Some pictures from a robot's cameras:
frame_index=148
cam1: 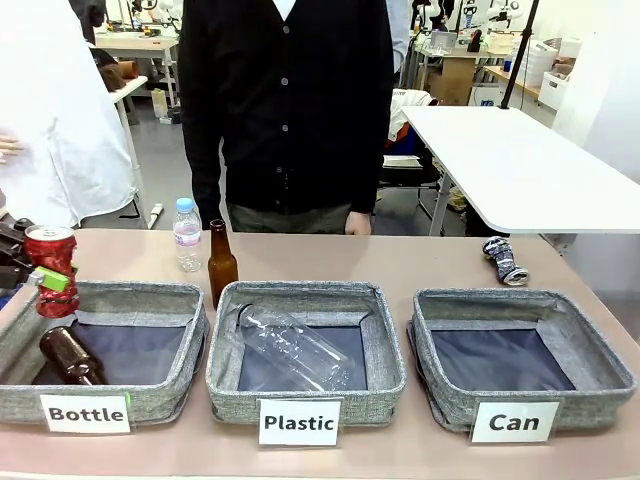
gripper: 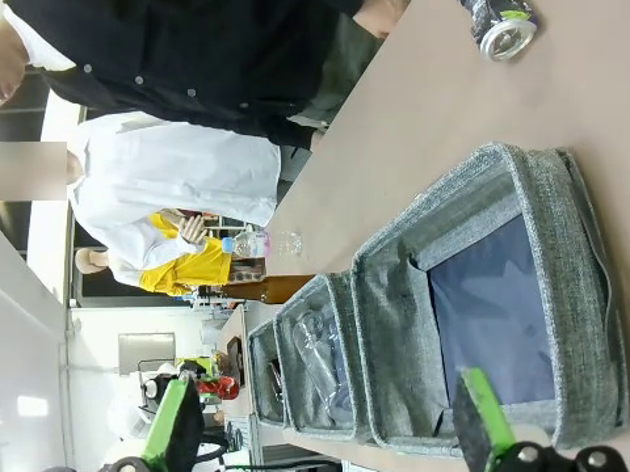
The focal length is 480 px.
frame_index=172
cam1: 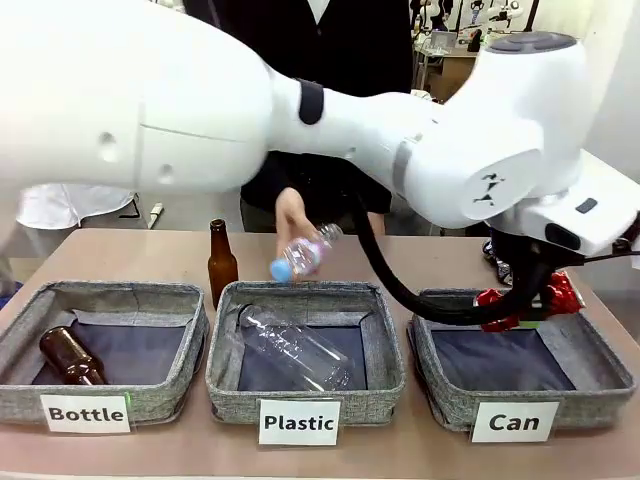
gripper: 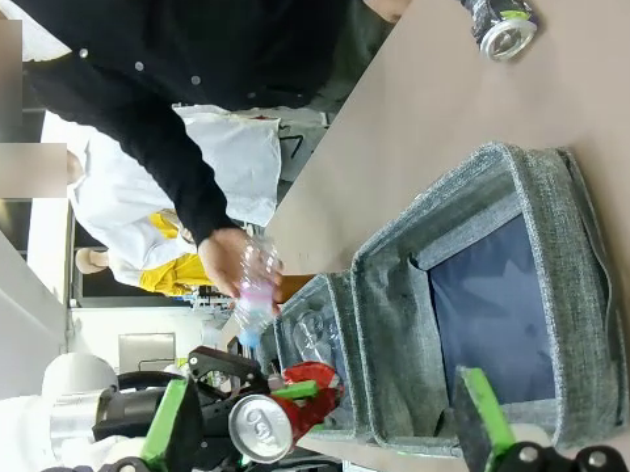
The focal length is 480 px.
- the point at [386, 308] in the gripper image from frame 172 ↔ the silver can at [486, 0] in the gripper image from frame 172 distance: 35 centimetres
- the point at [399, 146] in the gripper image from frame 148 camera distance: 61 centimetres
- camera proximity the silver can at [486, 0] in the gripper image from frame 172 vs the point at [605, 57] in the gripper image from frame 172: the point at [605, 57] in the gripper image from frame 172
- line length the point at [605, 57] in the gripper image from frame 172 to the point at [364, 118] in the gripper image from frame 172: 45 centimetres
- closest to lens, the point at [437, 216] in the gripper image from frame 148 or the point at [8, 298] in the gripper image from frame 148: the point at [437, 216] in the gripper image from frame 148
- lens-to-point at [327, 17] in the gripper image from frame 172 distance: 77 centimetres
